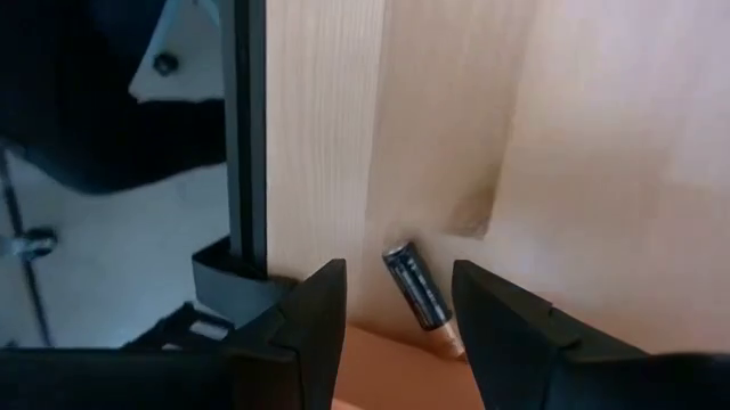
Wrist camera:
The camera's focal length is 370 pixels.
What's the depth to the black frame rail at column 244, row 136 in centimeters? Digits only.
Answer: 14.7
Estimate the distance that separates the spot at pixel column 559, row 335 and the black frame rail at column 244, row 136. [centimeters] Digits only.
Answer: 12.8
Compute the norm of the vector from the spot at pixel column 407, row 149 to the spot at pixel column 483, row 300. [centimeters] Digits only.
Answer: 6.4
